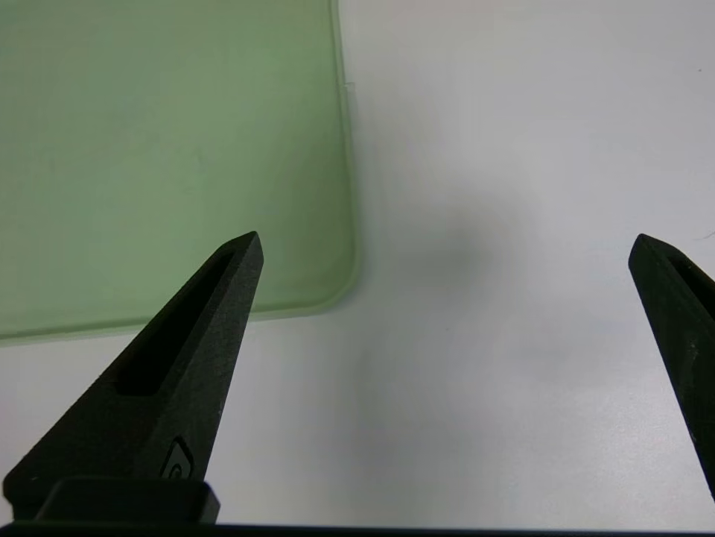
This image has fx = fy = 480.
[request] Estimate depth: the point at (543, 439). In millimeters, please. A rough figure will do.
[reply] 261
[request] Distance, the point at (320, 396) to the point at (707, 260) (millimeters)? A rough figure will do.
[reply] 234
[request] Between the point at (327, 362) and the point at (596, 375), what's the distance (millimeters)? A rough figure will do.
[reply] 157
